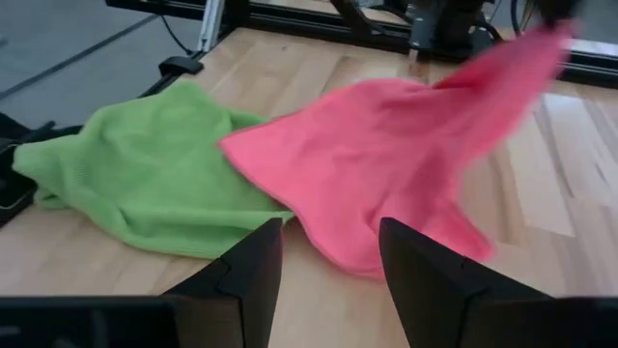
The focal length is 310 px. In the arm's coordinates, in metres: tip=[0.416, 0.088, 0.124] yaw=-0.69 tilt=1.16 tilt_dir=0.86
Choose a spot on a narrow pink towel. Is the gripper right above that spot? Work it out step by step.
Narrow pink towel: at (359, 159)
Spot straight below the gripper: below the image
Error right in the image ≈ 0.045 m
Error up in the image ≈ 0.168 m
Image right, in the arm's axes = (cos(yaw), sin(yaw)) = (cos(-0.69), sin(-0.69)) = (0.771, -0.637)
Image up, in the arm's axes = (-sin(yaw), cos(yaw)) = (0.637, 0.771)
Move = error right · image right + error up · image up = 0.045 · (0.771, -0.637) + 0.168 · (0.637, 0.771) = (0.142, 0.101) m
Goal = tip + move = (0.416, 0.088) + (0.142, 0.101) = (0.558, 0.189) m
Length of the move = √(0.142² + 0.101²) = 0.174 m
Lined up (within 0.02 m)? 0.174 ≥ 0.02, so no
